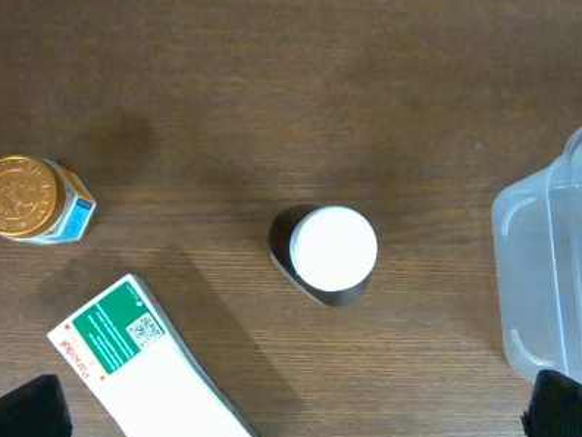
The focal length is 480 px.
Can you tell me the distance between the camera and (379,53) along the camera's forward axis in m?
0.30

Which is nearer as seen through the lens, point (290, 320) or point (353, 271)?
point (353, 271)

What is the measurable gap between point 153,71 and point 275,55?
0.07m

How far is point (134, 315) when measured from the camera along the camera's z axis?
240 mm

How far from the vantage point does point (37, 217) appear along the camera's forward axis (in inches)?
8.83

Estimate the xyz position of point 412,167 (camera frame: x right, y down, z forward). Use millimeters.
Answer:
(73, -31, 286)

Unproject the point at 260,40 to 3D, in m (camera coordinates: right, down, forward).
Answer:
(-0.018, -0.108, 0.294)

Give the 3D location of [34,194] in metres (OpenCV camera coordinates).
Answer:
(-0.119, -0.011, 0.225)

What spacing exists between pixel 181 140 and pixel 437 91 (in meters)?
0.16

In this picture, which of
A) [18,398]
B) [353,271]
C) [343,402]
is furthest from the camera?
[343,402]

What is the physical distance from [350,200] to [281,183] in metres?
0.04

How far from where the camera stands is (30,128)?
11.12 inches

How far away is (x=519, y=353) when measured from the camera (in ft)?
0.89

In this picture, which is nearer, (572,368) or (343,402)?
(572,368)

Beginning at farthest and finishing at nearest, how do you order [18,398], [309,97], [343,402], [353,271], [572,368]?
1. [309,97]
2. [343,402]
3. [572,368]
4. [353,271]
5. [18,398]

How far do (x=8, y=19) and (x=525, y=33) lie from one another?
0.32m

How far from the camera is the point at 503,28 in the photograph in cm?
30.1

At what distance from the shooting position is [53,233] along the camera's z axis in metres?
0.24

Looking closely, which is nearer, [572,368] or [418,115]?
[572,368]

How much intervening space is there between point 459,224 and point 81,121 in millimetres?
231

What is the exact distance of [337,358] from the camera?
269mm

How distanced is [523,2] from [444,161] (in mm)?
120

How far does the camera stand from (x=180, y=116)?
0.938 ft
